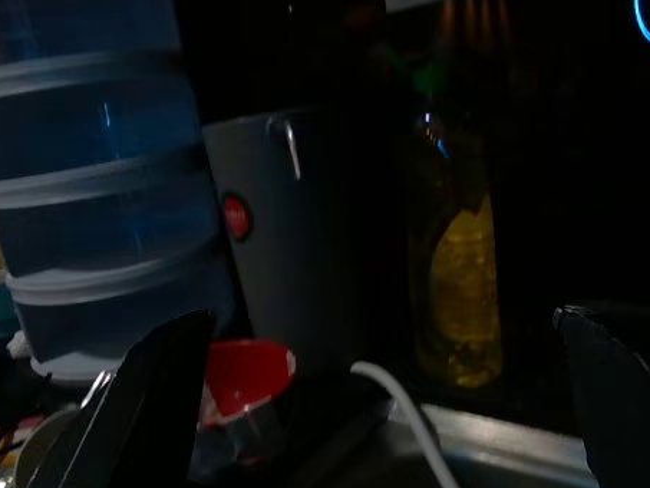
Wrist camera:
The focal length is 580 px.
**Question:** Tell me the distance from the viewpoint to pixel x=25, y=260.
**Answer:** 0.62 metres

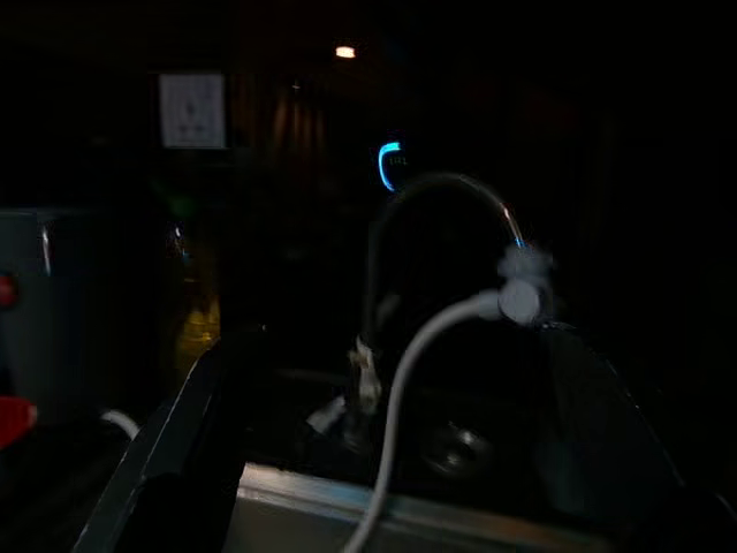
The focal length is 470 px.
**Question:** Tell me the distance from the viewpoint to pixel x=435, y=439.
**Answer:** 0.51 metres

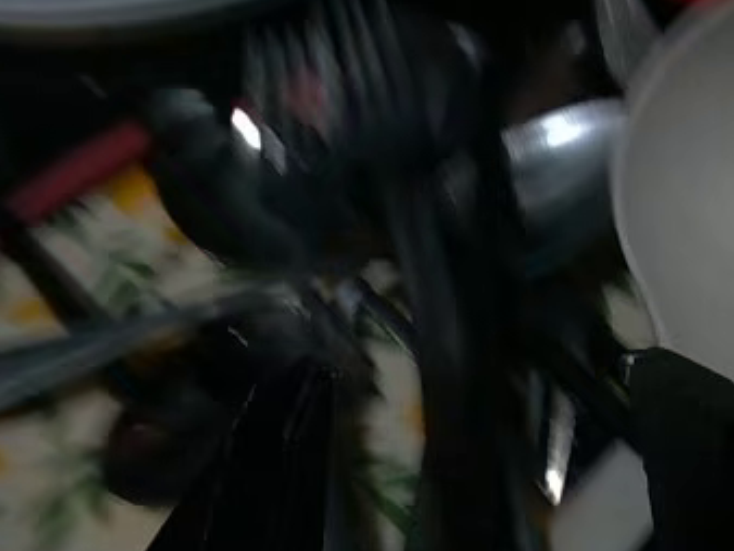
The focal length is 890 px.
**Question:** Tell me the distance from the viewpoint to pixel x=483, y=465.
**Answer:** 0.17 metres

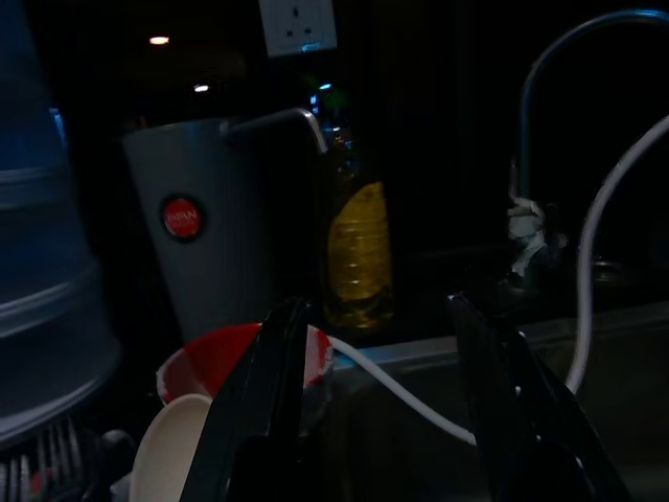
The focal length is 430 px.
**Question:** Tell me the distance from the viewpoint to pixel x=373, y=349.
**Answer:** 0.47 metres

